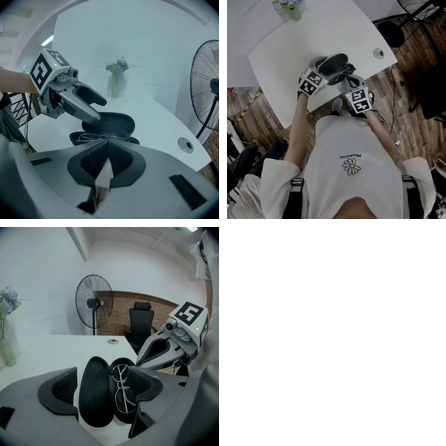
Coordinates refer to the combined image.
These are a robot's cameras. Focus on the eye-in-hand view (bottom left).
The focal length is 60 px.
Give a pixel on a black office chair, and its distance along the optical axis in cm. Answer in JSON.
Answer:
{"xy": [142, 323], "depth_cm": 121.1}

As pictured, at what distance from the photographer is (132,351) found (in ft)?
0.98

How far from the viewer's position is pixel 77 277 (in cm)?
76.6

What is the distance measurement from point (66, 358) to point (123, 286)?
177.9cm

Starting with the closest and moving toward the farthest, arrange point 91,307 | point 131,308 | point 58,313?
1. point 58,313
2. point 91,307
3. point 131,308

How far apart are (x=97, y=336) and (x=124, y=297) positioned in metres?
1.59

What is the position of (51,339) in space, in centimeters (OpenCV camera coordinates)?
(-39.1, 2.3, 34.0)

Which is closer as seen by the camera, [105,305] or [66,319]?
[66,319]

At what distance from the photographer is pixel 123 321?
180.5cm

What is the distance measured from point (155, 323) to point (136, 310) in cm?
110.1

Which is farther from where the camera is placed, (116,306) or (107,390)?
(116,306)

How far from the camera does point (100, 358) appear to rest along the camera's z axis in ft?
0.62

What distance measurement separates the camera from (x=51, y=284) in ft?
1.09

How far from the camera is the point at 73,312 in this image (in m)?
0.79

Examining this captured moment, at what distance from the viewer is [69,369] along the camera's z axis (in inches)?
2.50

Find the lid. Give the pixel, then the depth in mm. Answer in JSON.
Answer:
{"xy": [96, 393], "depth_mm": 127}

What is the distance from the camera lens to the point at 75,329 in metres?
0.89

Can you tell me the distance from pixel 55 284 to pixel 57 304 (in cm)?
19.3

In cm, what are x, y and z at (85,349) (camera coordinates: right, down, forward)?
(-11.4, 6.3, 29.1)
